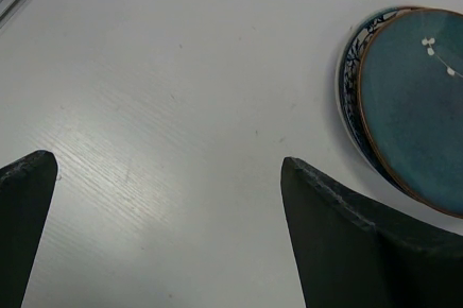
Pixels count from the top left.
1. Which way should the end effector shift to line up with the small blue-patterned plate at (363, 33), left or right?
right
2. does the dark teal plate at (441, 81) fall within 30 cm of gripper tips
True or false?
False
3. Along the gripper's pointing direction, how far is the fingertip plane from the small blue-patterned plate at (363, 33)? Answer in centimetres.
25.6
